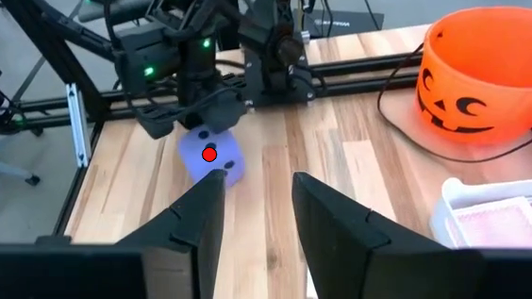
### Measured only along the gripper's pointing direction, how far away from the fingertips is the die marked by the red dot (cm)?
Roughly 31.8 cm

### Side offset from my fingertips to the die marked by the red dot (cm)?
Left: 4.1 cm

